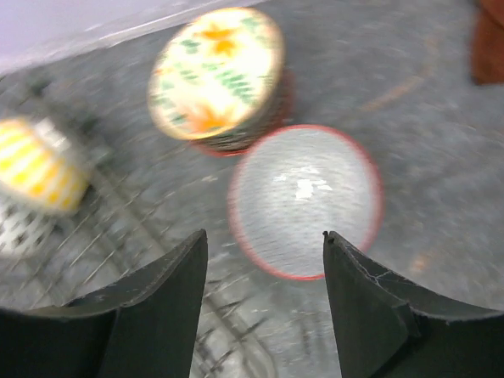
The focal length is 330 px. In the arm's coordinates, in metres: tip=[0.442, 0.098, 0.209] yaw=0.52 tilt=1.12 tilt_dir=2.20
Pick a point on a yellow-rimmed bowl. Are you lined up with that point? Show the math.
Yellow-rimmed bowl: pixel (34, 174)
Spot straight below the gripper: (296, 257)
Offset right in the picture ≈ -0.240 m
Offset up in the picture ≈ 0.078 m
Picture right, in the arm's axes = (cos(yaw), sin(yaw)) = (cos(0.52), sin(0.52)) = (0.868, 0.497)
Picture up, in the arm's axes = (-sin(yaw), cos(yaw)) = (-0.497, 0.868)
Move = offset right × picture right + offset up × picture up = -0.240 × (0.868, 0.497) + 0.078 × (-0.497, 0.868) = (-0.247, -0.052) m
Target = tip + move = (0.442, 0.098) + (-0.247, -0.052) = (0.195, 0.046) m
Length of the move = √((-0.247)² + (-0.052)²) = 0.252 m
Lined up (within 0.02 m)? 0.252 ≥ 0.02, so no
